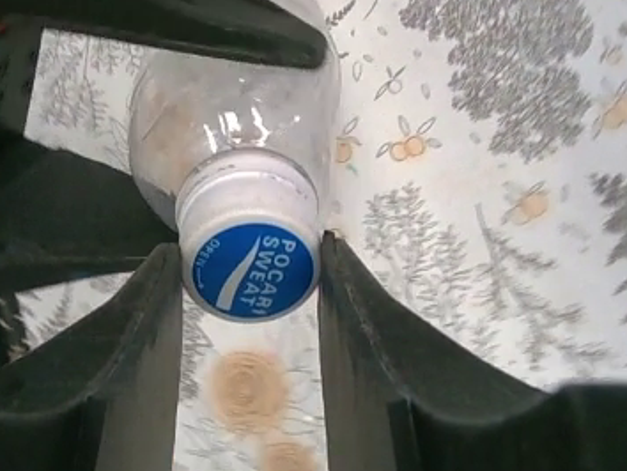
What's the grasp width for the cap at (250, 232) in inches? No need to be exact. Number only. 1
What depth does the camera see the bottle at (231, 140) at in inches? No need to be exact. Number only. 6
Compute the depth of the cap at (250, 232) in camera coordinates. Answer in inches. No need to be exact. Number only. 5
